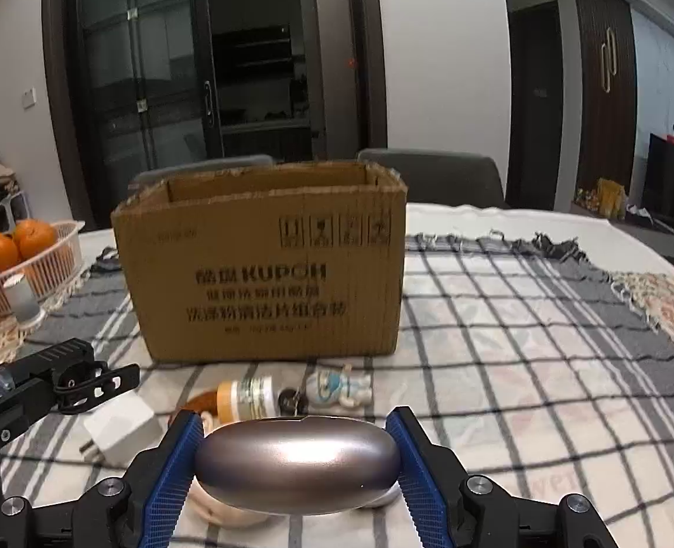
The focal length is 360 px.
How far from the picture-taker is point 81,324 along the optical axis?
0.371 metres

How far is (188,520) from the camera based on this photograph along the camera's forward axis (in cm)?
17.4

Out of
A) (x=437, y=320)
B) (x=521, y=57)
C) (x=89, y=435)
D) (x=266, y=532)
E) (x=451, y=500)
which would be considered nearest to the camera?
(x=451, y=500)

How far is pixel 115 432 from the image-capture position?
0.208 meters

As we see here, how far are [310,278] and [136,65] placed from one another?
1.692 m

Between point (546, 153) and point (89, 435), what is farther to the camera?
point (546, 153)

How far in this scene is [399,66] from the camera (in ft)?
4.352

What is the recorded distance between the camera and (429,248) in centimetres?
54.8

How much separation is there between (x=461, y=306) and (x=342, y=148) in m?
1.460

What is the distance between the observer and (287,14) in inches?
110.44

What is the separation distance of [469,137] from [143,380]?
158.7 cm

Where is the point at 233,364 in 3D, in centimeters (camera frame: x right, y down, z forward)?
(-9.4, 8.2, 31.3)

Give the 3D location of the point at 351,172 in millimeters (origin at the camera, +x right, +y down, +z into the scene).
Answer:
(18, -112, 386)

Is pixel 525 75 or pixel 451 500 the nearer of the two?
pixel 451 500

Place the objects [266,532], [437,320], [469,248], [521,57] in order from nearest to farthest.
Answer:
1. [266,532]
2. [437,320]
3. [469,248]
4. [521,57]

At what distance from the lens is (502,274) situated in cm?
47.6

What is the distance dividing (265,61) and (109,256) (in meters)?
3.235

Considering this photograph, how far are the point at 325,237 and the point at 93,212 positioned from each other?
6.162ft

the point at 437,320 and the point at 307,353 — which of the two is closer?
the point at 307,353

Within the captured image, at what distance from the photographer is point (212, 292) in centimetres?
27.6

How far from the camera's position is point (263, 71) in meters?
3.115

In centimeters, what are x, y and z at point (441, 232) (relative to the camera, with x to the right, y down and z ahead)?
(18.3, -7.5, 61.2)

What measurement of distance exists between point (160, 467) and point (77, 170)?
195.9 cm
